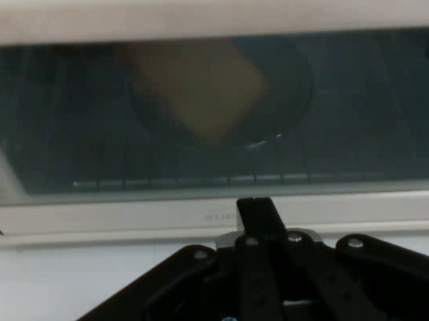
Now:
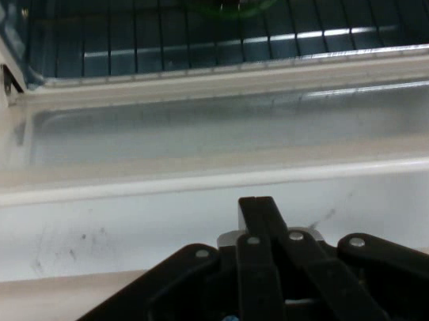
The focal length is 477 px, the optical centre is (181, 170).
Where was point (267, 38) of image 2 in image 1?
[255, 178]
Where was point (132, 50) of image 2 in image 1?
[122, 183]
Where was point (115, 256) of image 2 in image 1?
out of view
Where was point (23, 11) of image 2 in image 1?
[17, 144]
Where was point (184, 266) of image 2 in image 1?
on the gripper
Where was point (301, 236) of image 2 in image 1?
on the gripper
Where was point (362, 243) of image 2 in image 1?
on the gripper
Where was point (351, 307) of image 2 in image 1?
on the gripper
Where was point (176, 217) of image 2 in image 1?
out of view
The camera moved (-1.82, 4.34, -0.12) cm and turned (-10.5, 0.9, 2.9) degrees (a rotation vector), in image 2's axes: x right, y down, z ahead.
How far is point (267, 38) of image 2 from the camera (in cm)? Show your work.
Same point in image 1: (255, 178)
Lens distortion: small
Without the rotation = (255, 178) rotated by (10.5, -0.9, -2.9) degrees = (246, 86)
Parallax in y = 86 − 38 = 48 px
Pixels from centre = 86 − 170 = -84 px
Depth = (focal length × move down − pixels from centre × move ahead) ÷ parallax = (477 × 4.34 − (-84) × (-0.12)) ÷ 48 = (2070.18 − 10.08) ÷ 48 = 2060.1 ÷ 48 = 42.9 cm
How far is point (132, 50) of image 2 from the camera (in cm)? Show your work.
Same point in image 1: (122, 183)
Lens distortion: small
Without the rotation = (122, 183) rotated by (10.5, -0.9, -2.9) degrees = (112, 98)
Parallax in y = 98 − 50 = 48 px
Pixels from centre = 98 − 170 = -72 px
Depth = (focal length × move down − pixels from centre × move ahead) ÷ parallax = (477 × 4.34 − (-72) × (-0.12)) ÷ 48 = (2070.18 − 8.64) ÷ 48 = 2061.54 ÷ 48 = 42.9 cm
